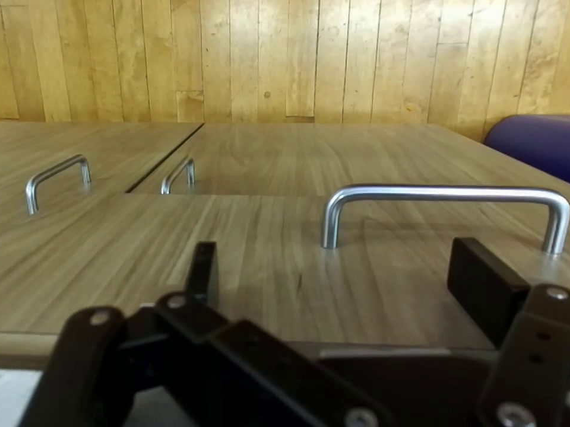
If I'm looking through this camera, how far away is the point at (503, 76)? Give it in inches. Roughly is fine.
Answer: 33in
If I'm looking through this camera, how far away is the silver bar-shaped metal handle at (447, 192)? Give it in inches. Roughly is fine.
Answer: 8in
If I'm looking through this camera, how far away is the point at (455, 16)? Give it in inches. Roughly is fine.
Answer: 32in
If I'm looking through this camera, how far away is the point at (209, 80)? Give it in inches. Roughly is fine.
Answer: 33in
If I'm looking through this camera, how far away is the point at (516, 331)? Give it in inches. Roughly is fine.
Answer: 4in
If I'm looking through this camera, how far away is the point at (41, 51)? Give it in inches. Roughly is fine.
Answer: 32in
